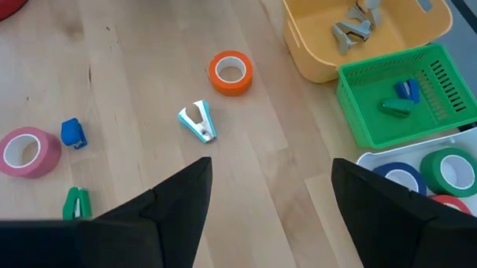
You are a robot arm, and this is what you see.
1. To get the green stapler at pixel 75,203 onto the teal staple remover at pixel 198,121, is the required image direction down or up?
up
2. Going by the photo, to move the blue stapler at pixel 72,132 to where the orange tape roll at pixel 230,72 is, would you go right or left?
right
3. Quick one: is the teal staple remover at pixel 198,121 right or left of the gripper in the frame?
left
